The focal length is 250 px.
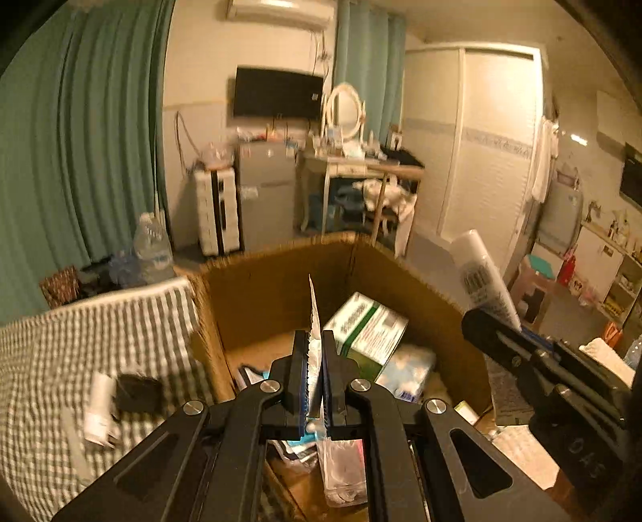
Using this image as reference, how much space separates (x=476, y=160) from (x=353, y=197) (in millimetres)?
1167

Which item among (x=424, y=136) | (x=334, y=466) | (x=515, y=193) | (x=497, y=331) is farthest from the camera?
(x=424, y=136)

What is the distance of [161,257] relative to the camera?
4.302ft

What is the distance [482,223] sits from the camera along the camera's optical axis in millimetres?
1663

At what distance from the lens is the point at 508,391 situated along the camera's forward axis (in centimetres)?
8.4

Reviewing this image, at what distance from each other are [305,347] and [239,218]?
5.351 ft

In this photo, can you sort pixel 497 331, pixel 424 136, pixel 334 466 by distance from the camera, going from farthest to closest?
pixel 424 136, pixel 334 466, pixel 497 331

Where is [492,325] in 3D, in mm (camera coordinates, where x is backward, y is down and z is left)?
(-88, 23, -82)

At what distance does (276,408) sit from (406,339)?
25.6cm

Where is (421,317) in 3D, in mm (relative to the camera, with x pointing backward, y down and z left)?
(-263, 49, -127)

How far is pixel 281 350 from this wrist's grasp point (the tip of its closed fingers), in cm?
21.3

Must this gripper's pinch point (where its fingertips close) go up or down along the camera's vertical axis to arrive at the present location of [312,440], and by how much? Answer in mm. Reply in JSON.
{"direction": "down", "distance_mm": 122}

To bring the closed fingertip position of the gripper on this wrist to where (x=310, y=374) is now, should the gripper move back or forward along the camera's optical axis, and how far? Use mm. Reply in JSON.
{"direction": "back", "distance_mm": 44}

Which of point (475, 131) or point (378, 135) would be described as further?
point (378, 135)

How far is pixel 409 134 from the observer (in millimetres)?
2034

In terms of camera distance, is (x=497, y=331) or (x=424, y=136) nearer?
(x=497, y=331)

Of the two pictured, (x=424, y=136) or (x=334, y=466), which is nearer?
(x=334, y=466)

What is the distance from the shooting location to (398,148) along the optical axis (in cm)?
213.8

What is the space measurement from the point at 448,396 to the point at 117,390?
0.407 meters

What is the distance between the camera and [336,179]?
5.566 ft

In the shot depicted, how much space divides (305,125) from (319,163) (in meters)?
0.422

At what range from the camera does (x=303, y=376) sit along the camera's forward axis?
80mm

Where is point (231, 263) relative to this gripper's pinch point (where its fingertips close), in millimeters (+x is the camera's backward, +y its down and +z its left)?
(-116, -47, 83)

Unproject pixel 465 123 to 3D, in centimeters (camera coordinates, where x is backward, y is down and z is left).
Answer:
(-147.7, -127.4, -129.0)

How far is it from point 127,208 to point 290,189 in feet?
4.256

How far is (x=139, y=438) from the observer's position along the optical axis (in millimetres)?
193

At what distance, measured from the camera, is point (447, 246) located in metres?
2.028
